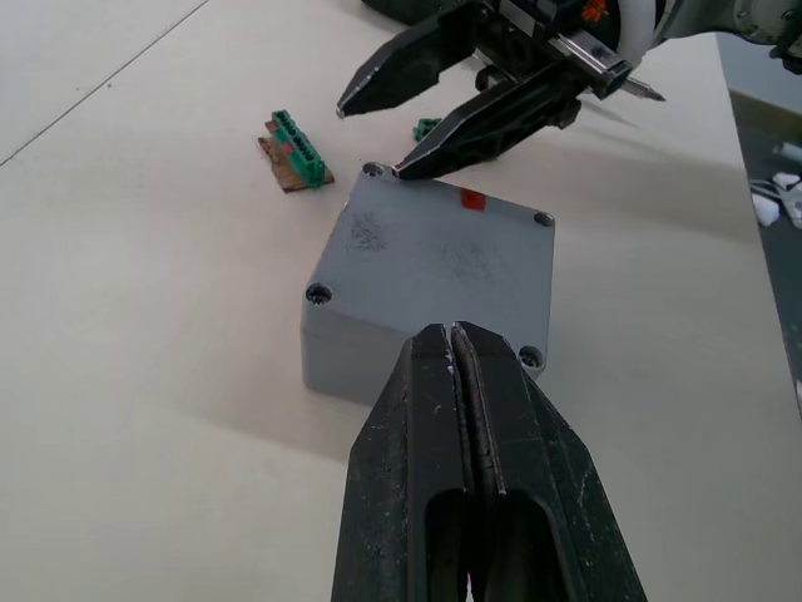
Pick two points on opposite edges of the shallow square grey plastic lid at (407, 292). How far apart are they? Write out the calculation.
Physical size ≈ 6.9 cm
Opposite edges: (313, 269), (548, 328)
Size in the image = sqrt((548 - 313)^2 + (328 - 269)^2) = 242 px
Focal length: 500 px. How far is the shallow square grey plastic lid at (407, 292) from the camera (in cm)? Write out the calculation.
Depth = focal length * physical size / size in the image = 500 * 6.9 / 242 = 14.3 cm
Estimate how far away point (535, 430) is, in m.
0.063
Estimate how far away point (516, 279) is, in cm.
15.1
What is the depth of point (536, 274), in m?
0.153
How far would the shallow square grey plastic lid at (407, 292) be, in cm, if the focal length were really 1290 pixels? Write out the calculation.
Depth = focal length * physical size / size in the image = 1290 * 6.9 / 242 = 36.8 cm
